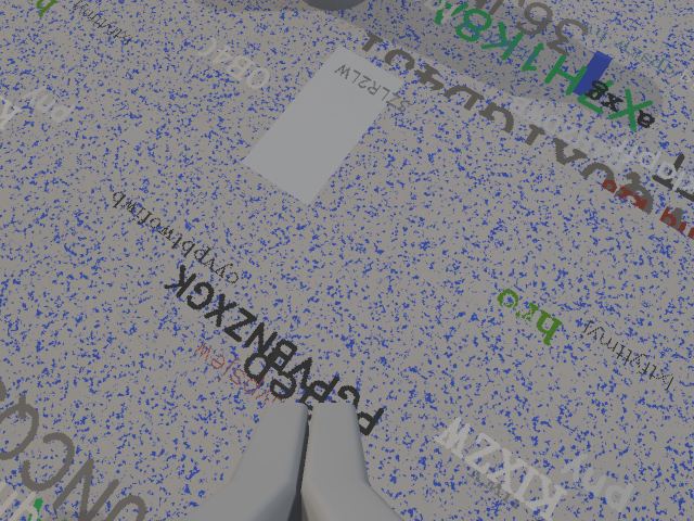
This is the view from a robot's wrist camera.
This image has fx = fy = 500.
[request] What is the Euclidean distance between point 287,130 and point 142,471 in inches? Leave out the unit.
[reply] 6.4
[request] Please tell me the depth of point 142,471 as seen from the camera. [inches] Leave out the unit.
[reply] 7.8
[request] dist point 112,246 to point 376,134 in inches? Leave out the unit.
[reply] 5.3
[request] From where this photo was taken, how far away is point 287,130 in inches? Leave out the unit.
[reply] 9.6
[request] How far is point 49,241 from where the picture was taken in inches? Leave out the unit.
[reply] 9.0
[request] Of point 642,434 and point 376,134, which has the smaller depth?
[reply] point 642,434
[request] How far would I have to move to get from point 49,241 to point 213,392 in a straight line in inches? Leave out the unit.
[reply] 4.1
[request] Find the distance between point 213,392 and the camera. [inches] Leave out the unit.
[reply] 8.2
